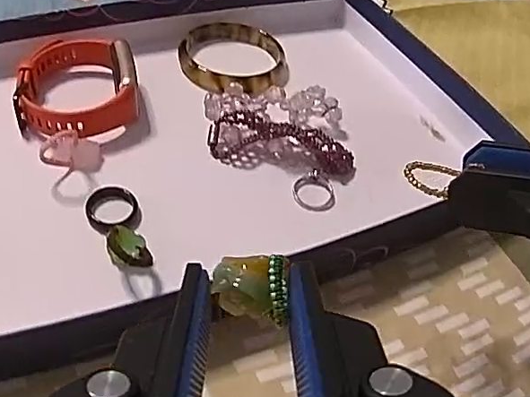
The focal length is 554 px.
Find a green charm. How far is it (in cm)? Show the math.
Location: (243, 278)
Opposite edges: (249, 318), (250, 257)
Size in pixels = sqrt((250 - 249)^2 + (318 - 257)^2) = 61 px
Actual size: about 1.4 cm
Depth = focal length * actual size / size in pixels = 554 * 1.4 / 61 = 12.7 cm
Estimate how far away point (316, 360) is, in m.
0.086
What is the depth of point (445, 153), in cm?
28.7
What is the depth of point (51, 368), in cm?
17.1
